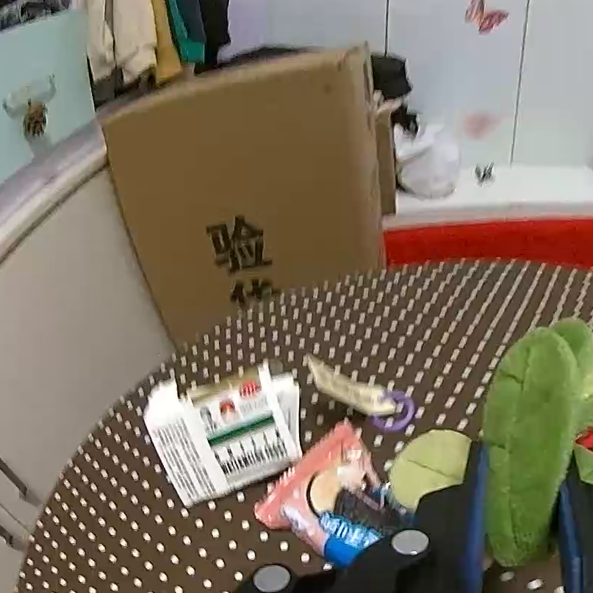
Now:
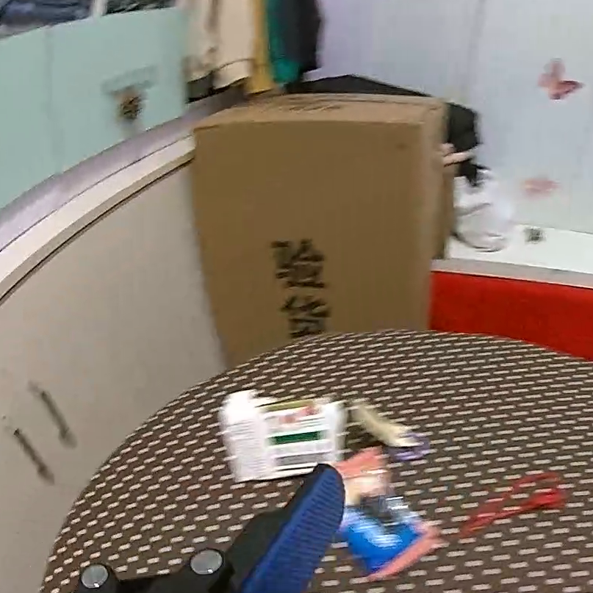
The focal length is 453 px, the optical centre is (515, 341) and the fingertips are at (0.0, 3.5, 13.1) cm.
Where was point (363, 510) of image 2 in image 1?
[343, 514]
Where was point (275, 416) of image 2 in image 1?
[210, 407]
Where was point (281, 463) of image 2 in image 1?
[228, 470]
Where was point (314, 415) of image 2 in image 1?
[253, 396]
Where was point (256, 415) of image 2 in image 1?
[188, 411]
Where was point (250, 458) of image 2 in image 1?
[190, 472]
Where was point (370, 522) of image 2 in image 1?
[359, 528]
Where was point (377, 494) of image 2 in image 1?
[358, 486]
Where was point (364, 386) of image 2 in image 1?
[325, 348]
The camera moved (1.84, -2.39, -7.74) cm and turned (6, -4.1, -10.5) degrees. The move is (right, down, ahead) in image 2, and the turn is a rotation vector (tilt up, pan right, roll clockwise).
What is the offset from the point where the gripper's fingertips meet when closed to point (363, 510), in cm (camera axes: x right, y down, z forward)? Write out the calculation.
Match in image 1: (343, 514)
Lens distortion: too large to triangulate
Depth: about 24.3 cm
Right of the camera: about -9.0 cm
Down from the camera: about 9.9 cm
Offset = (right, down, depth) - fingertips = (-9.0, 9.9, 24.3) - (0.0, 3.5, 13.1) = (-9.0, 6.4, 11.2) cm
Would the fingertips close on that exact spot? no
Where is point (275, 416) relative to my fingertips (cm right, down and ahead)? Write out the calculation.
Match in image 1: (210, 407)
Lens distortion: too large to triangulate
Depth: about 26.0 cm
Right of the camera: about -15.5 cm
Down from the camera: about 4.8 cm
Offset = (right, down, depth) - fingertips = (-15.5, 4.8, 26.0) - (0.0, 3.5, 13.1) = (-15.5, 1.3, 12.9) cm
Would the fingertips close on that exact spot? no
